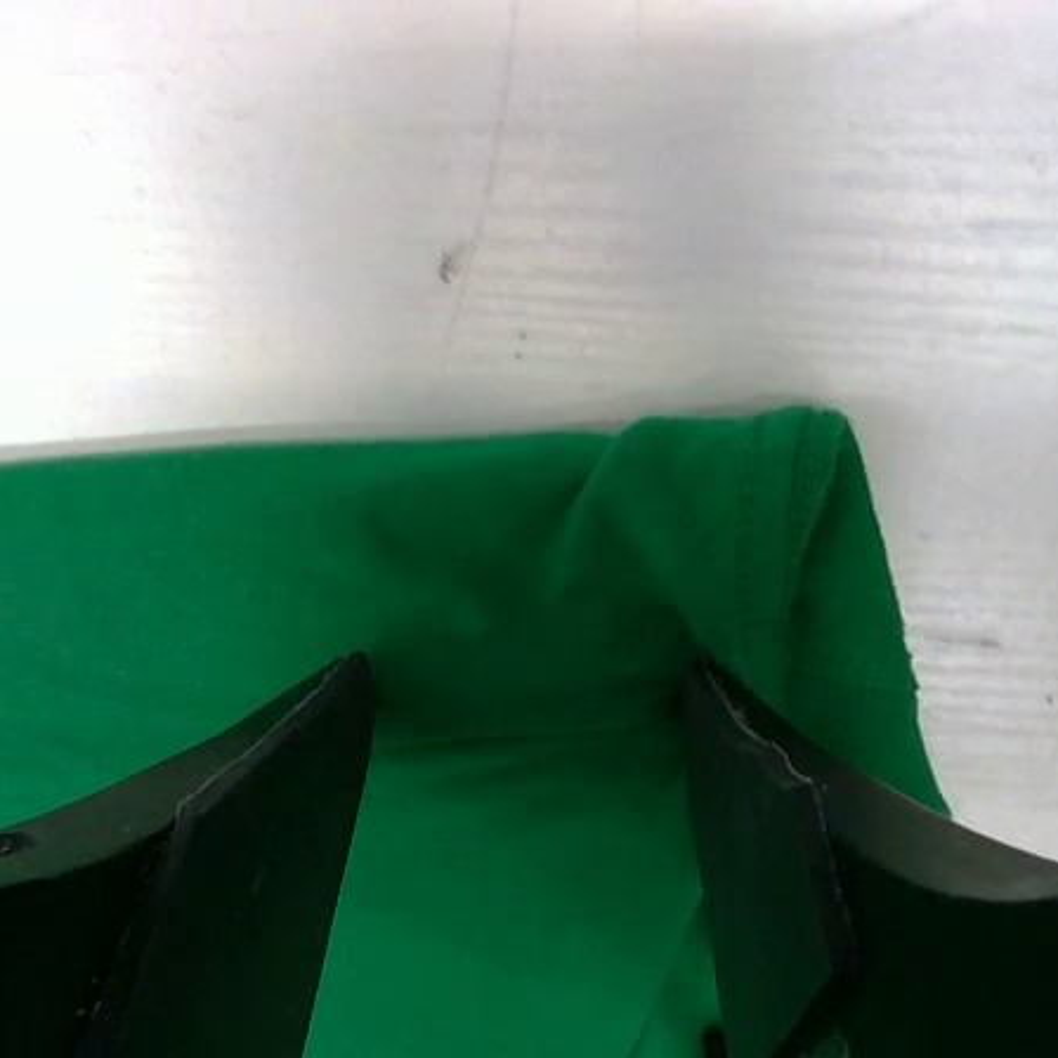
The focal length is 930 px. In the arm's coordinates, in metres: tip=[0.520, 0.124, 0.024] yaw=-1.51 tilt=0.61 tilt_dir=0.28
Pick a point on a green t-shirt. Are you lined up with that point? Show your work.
Green t-shirt: at (36, 627)
Spot straight below the gripper: (530, 674)
Gap right in the image ≈ -0.088 m
Gap up in the image ≈ 0.004 m
Image right, in the arm's axes = (cos(yaw), sin(yaw)) = (cos(-1.51), sin(-1.51)) = (0.061, -0.998)
Image up, in the arm's axes = (-sin(yaw), cos(yaw)) = (0.998, 0.061)
Move = gap right × image right + gap up × image up = -0.088 × (0.061, -0.998) + 0.004 × (0.998, 0.061) = (-0.001, 0.088) m
Target = tip + move = (0.520, 0.124) + (-0.001, 0.088) = (0.519, 0.212) m
Length of the move = √((-0.001)² + 0.088²) = 0.088 m
Lined up (within 0.02 m)? 0.088 ≥ 0.02, so no
